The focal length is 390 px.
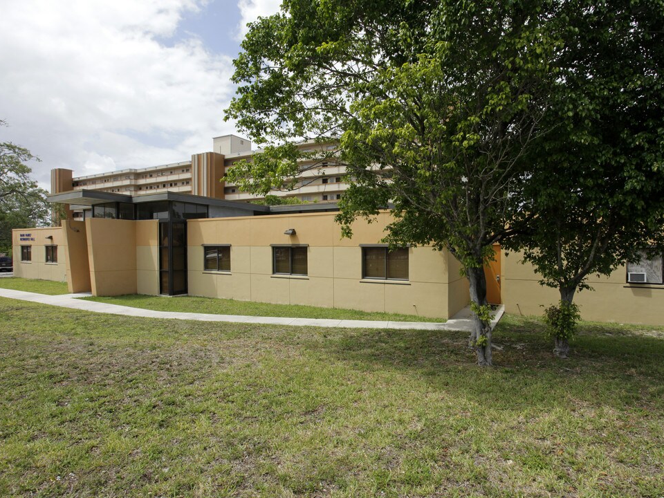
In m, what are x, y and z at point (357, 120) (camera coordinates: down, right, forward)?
(-2.72, 0.54, 8.22)

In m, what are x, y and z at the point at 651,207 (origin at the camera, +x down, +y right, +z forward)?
(-0.72, 5.47, 6.49)

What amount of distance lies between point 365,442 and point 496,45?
6.70m

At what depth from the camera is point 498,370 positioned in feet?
24.2

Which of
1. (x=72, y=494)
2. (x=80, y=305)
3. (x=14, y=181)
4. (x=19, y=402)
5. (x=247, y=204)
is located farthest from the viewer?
(x=14, y=181)

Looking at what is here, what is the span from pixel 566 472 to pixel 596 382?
3.33 metres

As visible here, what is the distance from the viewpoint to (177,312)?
14603 millimetres

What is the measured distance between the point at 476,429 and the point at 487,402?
39.7 inches

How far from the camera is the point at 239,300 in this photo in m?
17.4

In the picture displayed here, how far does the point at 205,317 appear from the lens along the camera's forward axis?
13387 millimetres

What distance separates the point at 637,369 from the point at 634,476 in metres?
4.49

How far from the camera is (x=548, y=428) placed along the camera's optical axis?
4893 millimetres

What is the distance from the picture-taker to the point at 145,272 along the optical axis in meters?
20.0

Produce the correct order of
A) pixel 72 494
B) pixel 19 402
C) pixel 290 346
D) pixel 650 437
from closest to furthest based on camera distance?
1. pixel 72 494
2. pixel 650 437
3. pixel 19 402
4. pixel 290 346

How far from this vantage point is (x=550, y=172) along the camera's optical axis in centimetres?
722

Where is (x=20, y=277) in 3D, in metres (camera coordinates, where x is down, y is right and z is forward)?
(2.07, -23.02, 29.76)

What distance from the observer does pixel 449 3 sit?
6113mm

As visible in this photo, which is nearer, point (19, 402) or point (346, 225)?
point (19, 402)

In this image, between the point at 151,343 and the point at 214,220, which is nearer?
the point at 151,343

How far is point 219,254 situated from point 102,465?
14619 millimetres

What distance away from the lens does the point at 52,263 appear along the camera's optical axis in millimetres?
27434

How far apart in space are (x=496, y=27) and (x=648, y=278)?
1057 cm
